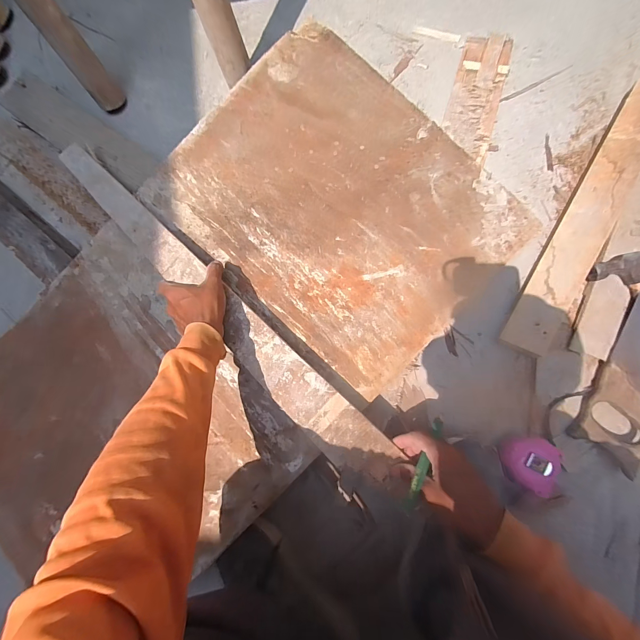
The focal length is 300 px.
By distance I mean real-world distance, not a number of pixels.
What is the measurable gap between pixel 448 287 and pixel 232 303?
32.9 centimetres

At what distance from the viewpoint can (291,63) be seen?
516 millimetres

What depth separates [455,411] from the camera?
1.637 feet

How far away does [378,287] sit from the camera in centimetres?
46.7

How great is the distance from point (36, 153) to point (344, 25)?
69.2 cm

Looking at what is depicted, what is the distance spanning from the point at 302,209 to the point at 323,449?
374 mm

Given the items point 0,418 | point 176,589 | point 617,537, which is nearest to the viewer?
point 176,589

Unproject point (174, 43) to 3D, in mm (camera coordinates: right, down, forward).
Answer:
(-302, -573, 617)

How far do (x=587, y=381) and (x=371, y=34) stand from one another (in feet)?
2.351

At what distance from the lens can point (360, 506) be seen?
0.499 m

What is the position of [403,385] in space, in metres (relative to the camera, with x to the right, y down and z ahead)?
(0.139, 0.109, 0.499)

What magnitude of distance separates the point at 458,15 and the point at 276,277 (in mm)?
589

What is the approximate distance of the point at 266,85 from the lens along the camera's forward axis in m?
0.518

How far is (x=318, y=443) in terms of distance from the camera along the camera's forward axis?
418 mm

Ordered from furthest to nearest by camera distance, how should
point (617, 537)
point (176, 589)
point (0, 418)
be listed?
point (0, 418) → point (617, 537) → point (176, 589)

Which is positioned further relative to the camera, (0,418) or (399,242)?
(0,418)

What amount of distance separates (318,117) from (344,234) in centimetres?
20.9

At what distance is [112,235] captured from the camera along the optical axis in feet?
1.741

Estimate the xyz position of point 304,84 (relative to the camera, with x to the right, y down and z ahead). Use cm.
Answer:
(-2.7, -40.4, 51.0)

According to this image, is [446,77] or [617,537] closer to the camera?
[617,537]

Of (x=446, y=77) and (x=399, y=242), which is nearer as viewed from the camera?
(x=399, y=242)

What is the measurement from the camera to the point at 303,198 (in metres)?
0.496

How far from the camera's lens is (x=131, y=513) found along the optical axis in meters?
0.237
